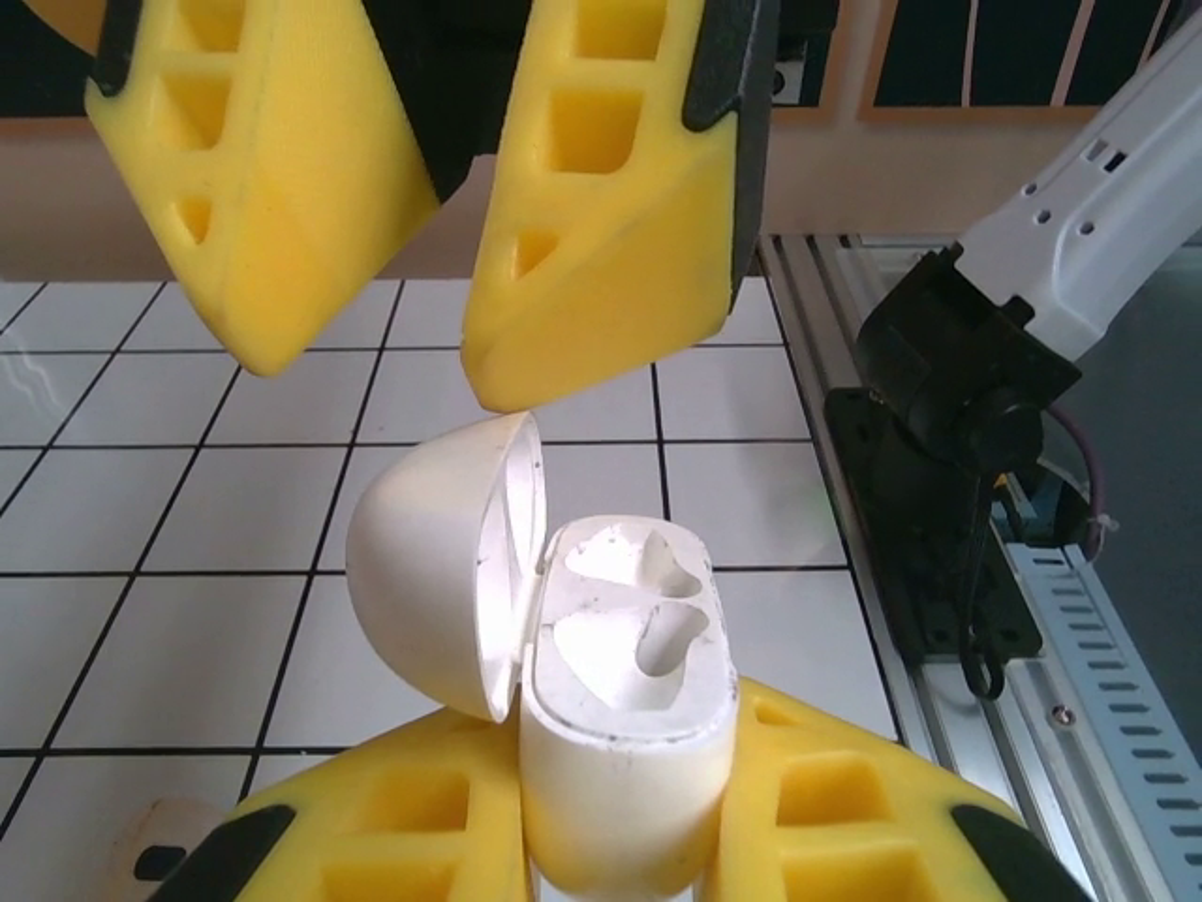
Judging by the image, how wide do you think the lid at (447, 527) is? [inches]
0.7 inches
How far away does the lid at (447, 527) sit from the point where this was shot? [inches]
2.6 inches
